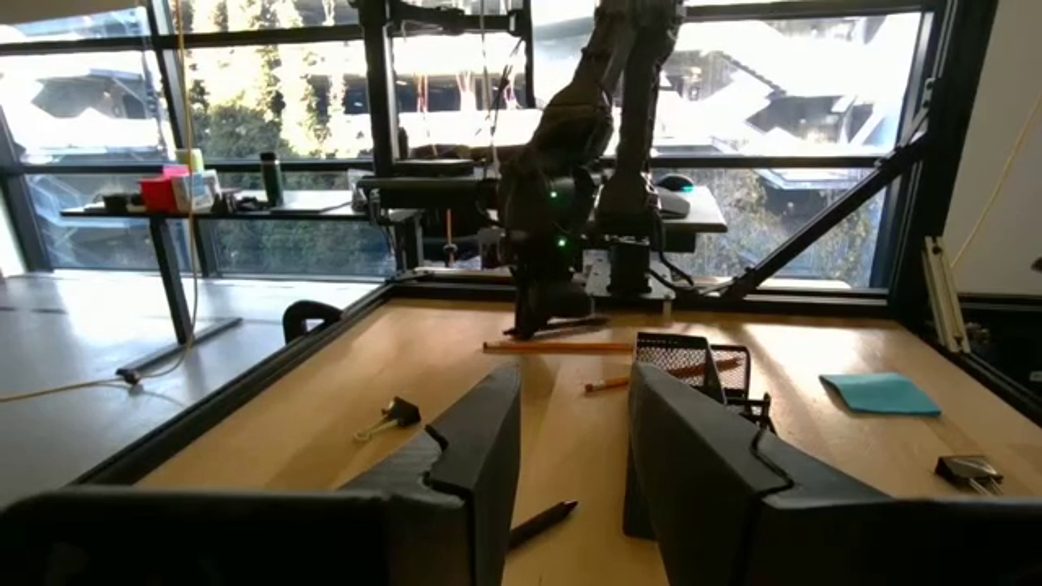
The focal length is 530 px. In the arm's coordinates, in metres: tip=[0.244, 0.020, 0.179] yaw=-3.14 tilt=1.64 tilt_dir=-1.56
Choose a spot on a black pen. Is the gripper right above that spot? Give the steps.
Black pen: at (559, 511)
Going straight down, the gripper lands: below the image
Offset right in the image ≈ 0.012 m
Offset up in the image ≈ 0.196 m
Image right, in the arm's axes = (cos(yaw), sin(yaw)) = (cos(-3.14), sin(-3.14)) = (-1.000, -0.002)
Image up, in the arm's axes = (-sin(yaw), cos(yaw)) = (0.002, -1.000)
Move = offset right × image right + offset up × image up = 0.012 × (-1.000, -0.002) + 0.196 × (0.002, -1.000) = (-0.012, -0.196) m
New position = tip + move = (0.244, 0.020) + (-0.012, -0.196) = (0.232, -0.176) m
Distance to move = √((-0.012)² + (-0.196)²) = 0.196 m
Lined up (within 0.02 m)? 0.196 ≥ 0.02, so no
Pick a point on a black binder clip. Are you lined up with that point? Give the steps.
Black binder clip: at (399, 412)
Going straight down, the gripper lands: below the image
Offset right in the image ≈ -0.123 m
Offset up in the image ≈ 0.322 m
Image right, in the arm's axes = (cos(yaw), sin(yaw)) = (cos(-3.14), sin(-3.14)) = (-1.000, -0.002)
Image up, in the arm's axes = (-sin(yaw), cos(yaw)) = (0.002, -1.000)
Move = offset right × image right + offset up × image up = -0.123 × (-1.000, -0.002) + 0.322 × (0.002, -1.000) = (0.124, -0.322) m
New position = tip + move = (0.244, 0.020) + (0.124, -0.322) = (0.368, -0.302) m
Distance to move = √(0.124² + (-0.322)²) = 0.345 m
Lined up (within 0.02 m)? 0.345 ≥ 0.02, so no
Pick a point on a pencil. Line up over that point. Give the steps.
Pencil: at (616, 381)
Going straight down, the gripper lands: below the image
Offset right in the image ≈ 0.079 m
Offset up in the image ≈ 0.387 m
Image right, in the arm's axes = (cos(yaw), sin(yaw)) = (cos(-3.14), sin(-3.14)) = (-1.000, -0.002)
Image up, in the arm's axes = (-sin(yaw), cos(yaw)) = (0.002, -1.000)
Move = offset right × image right + offset up × image up = 0.079 × (-1.000, -0.002) + 0.387 × (0.002, -1.000) = (-0.078, -0.387) m
New position = tip + move = (0.244, 0.020) + (-0.078, -0.387) = (0.166, -0.367) m
Distance to move = √((-0.078)² + (-0.387)²) = 0.395 m
Lined up before the move (within 0.02 m)? 0.395 ≥ 0.02, so no
